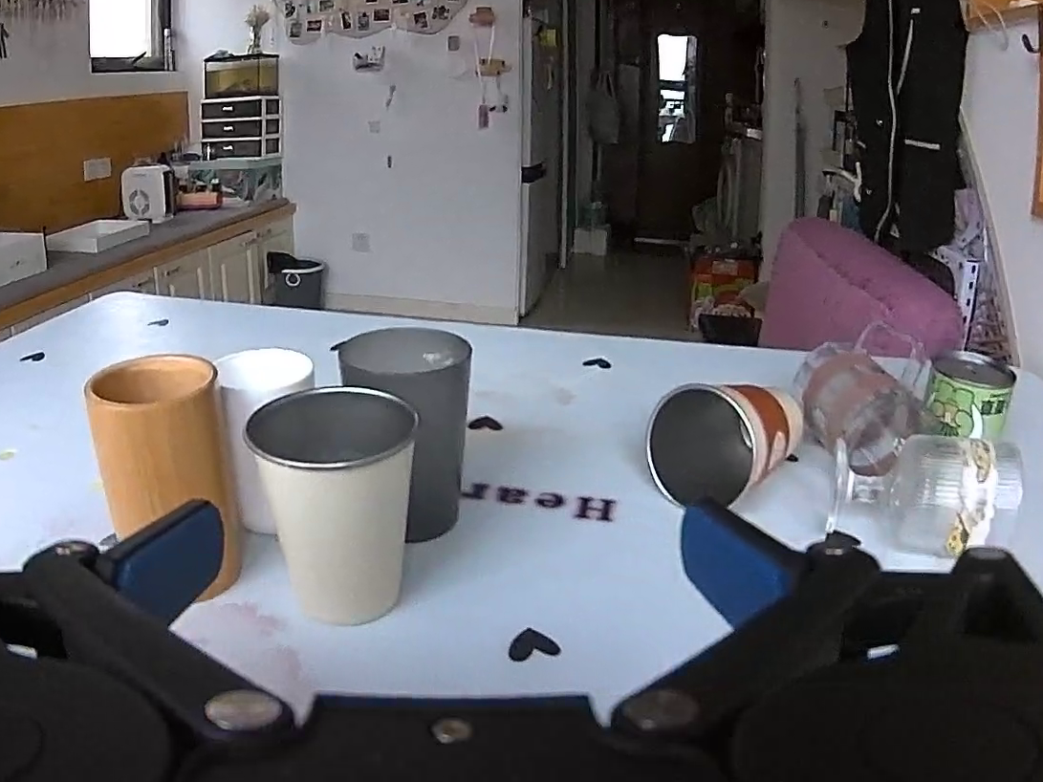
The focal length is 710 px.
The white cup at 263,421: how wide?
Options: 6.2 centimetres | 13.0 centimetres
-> 6.2 centimetres
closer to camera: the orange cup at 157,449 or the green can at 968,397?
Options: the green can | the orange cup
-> the orange cup
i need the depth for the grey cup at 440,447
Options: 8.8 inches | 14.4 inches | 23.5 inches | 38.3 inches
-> 14.4 inches
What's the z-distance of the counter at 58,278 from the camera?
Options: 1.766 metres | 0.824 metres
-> 1.766 metres
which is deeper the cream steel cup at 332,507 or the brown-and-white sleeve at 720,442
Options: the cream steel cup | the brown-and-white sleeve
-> the brown-and-white sleeve
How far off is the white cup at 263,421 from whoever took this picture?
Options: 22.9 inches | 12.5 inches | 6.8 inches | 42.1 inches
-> 12.5 inches
